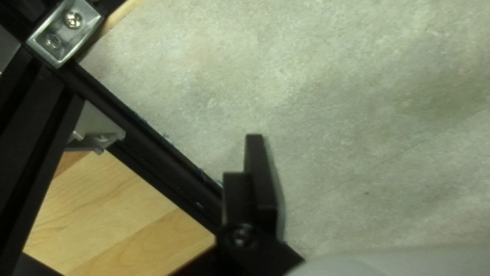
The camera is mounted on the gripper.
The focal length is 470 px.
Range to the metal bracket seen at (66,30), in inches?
9 inches.

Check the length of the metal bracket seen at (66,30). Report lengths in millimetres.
34 millimetres.

